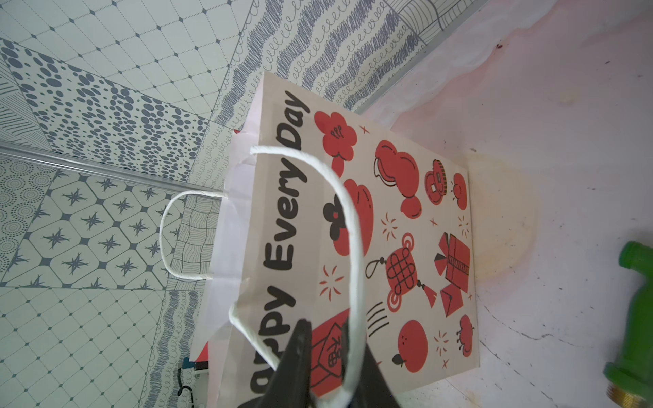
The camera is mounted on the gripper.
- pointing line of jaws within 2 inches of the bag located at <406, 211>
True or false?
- false
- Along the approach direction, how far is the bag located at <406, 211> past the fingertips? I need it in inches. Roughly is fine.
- 5 inches
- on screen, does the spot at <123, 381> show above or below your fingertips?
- below
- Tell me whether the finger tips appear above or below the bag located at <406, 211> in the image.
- below
